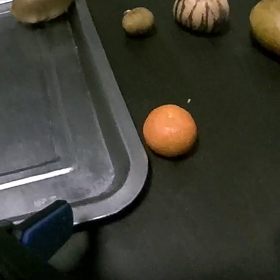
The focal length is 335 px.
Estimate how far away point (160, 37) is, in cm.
31.6
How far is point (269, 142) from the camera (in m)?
0.245
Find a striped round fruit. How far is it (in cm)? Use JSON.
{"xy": [201, 7], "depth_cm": 29.5}
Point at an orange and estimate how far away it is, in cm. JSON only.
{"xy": [170, 129], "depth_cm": 20.9}
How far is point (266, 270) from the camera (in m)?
0.182
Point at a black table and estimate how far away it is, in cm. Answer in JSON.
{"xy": [266, 126], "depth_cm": 25.6}
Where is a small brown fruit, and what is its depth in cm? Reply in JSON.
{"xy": [137, 20], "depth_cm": 29.4}
